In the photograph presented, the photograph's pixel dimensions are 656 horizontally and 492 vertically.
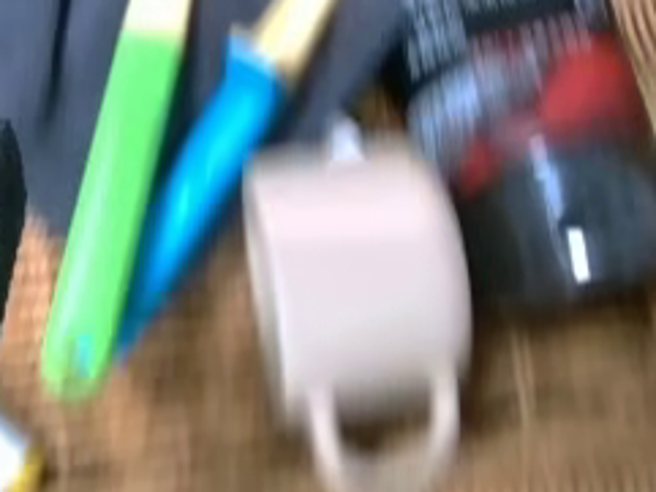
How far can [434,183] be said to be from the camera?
0.180m

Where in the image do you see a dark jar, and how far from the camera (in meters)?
[545, 129], 0.186 meters

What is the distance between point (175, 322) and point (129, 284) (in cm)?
3.2

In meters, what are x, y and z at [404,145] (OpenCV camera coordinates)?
(0.016, -0.022, 0.186)

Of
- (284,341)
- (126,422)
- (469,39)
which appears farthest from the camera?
(126,422)

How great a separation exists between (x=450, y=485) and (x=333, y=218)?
55 millimetres

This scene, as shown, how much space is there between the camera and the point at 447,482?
174 mm

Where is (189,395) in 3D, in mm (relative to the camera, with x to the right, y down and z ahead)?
(-35, 37, 220)

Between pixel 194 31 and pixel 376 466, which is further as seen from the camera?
pixel 194 31

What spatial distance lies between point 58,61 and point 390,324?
0.308 feet

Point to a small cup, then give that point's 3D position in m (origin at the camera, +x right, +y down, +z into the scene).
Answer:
(352, 305), at (0.004, 0.011, 0.174)

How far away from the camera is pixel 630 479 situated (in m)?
0.172

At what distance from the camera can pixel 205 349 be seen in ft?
0.726

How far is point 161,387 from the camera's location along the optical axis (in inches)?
8.65

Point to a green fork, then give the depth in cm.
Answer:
(129,115), 18.7 cm

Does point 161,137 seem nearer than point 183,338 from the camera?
Yes

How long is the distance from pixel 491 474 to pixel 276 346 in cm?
4.8

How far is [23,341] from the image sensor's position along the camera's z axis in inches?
8.56

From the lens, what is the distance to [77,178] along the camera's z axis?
0.196 metres

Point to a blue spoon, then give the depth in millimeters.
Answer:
(230, 129), 191 millimeters

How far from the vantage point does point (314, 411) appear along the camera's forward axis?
17.9 cm
